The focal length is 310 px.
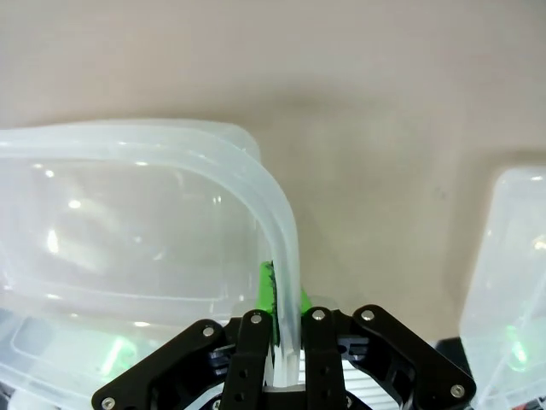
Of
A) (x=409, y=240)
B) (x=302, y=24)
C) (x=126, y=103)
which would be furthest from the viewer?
(x=409, y=240)

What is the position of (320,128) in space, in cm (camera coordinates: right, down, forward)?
(3.0, -5.4, 19.6)

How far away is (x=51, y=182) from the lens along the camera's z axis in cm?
20.5

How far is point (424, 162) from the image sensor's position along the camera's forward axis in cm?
20.0

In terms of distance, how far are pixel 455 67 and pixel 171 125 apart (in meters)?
0.202

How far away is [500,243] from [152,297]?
306 millimetres

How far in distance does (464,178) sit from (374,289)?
4.45 inches

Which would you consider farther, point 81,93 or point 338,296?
point 338,296

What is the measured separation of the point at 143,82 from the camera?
0.615 ft

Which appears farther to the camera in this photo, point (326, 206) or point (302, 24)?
point (326, 206)

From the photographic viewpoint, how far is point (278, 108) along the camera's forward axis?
0.630 feet

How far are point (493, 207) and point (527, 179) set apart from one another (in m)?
0.043

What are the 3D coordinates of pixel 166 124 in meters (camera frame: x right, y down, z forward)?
(-0.073, -0.060, 0.198)

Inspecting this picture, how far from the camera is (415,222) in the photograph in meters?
0.217

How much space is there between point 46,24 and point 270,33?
185mm

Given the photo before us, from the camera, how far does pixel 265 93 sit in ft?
0.619

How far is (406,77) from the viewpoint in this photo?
178mm

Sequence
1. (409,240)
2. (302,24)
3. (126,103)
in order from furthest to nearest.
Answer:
(409,240) > (126,103) > (302,24)

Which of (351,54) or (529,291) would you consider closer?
(351,54)

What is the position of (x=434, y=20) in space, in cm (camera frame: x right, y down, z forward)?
(10.8, -12.9, 16.1)

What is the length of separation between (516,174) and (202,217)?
0.818 feet

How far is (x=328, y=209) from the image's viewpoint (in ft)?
0.710

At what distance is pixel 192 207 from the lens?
20.7 centimetres
